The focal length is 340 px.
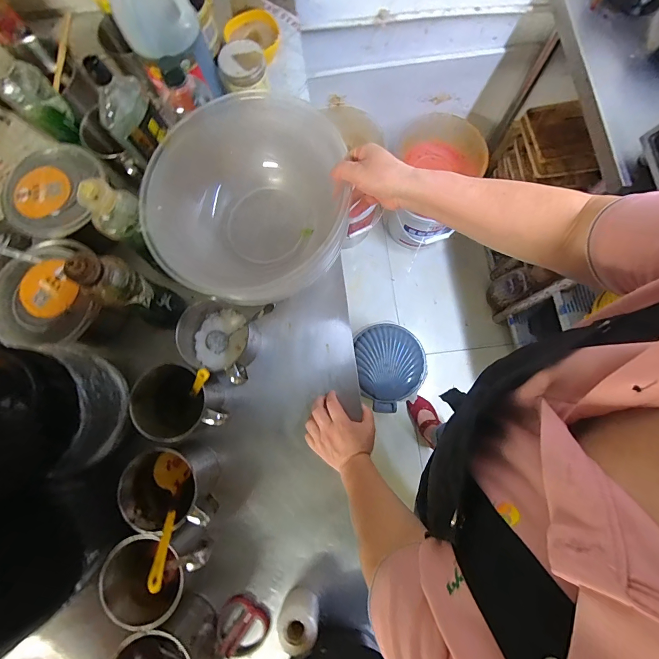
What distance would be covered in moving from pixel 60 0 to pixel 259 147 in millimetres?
722

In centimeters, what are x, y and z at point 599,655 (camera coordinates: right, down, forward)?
(10.6, 12.8, 13.4)

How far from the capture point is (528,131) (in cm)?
131.6

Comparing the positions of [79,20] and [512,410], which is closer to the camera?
[512,410]

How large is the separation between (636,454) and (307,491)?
1.553ft

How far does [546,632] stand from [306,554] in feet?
1.56

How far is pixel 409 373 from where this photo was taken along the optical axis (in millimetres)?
1093

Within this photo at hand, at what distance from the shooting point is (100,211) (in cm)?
45.1

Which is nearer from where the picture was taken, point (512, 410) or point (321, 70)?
point (512, 410)

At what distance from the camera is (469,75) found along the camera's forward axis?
110.5 centimetres

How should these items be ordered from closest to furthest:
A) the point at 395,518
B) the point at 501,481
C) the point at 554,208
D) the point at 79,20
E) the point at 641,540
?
the point at 641,540 < the point at 501,481 < the point at 554,208 < the point at 395,518 < the point at 79,20

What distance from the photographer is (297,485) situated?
1.857 ft

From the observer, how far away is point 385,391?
3.554ft

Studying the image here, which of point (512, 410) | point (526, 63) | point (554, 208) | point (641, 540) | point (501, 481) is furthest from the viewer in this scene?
point (526, 63)

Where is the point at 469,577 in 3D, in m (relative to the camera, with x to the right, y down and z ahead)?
(0.080, 0.143, 0.196)

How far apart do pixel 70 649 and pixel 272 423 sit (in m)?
0.38

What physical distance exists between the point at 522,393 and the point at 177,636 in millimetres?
544

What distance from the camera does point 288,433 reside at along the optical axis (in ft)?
1.98

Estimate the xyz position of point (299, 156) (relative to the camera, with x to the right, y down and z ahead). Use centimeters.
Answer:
(-4.8, -27.3, 53.8)

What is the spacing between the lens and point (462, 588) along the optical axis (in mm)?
194

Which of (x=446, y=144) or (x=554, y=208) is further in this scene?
(x=446, y=144)

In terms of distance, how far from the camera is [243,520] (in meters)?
0.57

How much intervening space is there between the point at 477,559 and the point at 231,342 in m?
0.47
